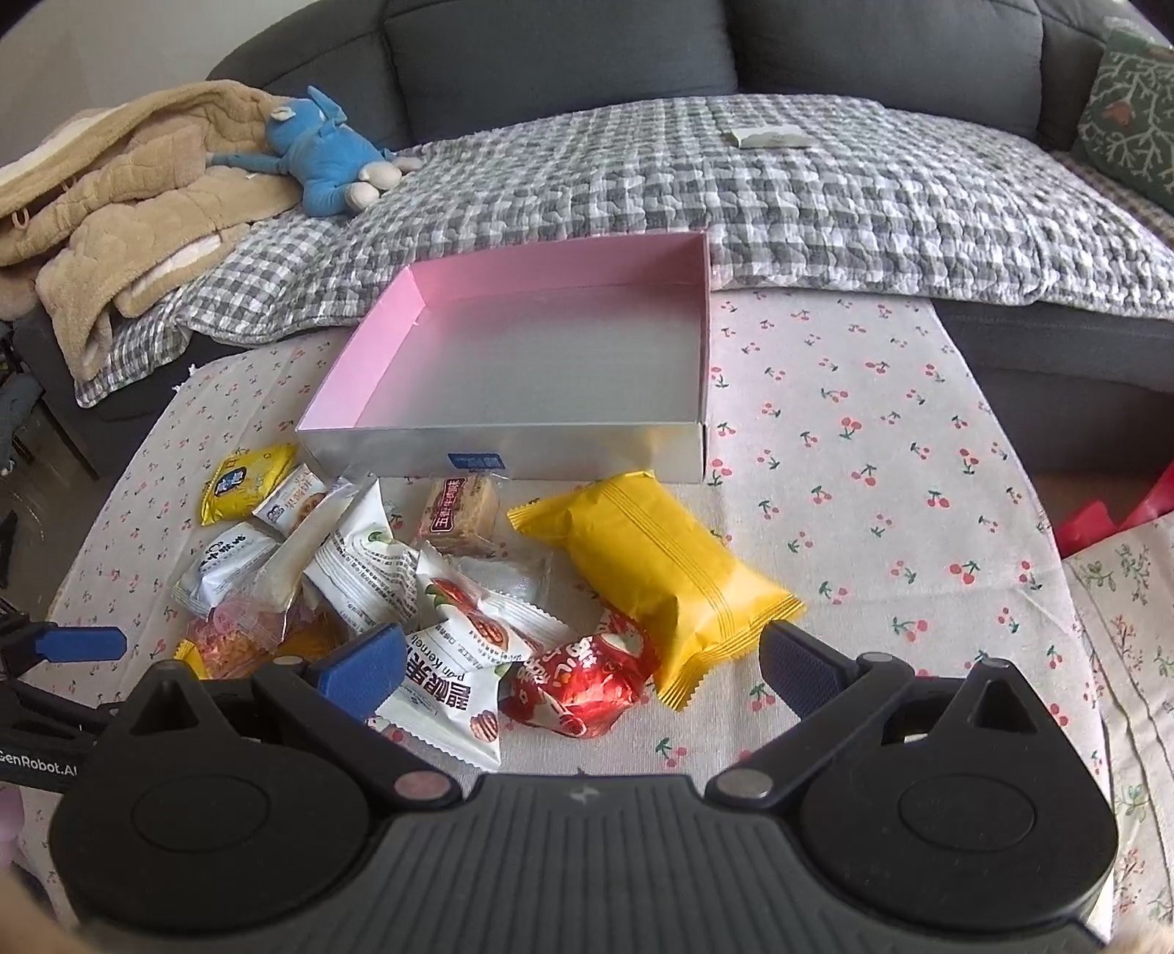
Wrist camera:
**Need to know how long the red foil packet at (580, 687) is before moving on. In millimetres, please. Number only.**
60

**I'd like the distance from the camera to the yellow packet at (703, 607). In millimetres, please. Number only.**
206

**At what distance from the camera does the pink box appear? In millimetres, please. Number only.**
371

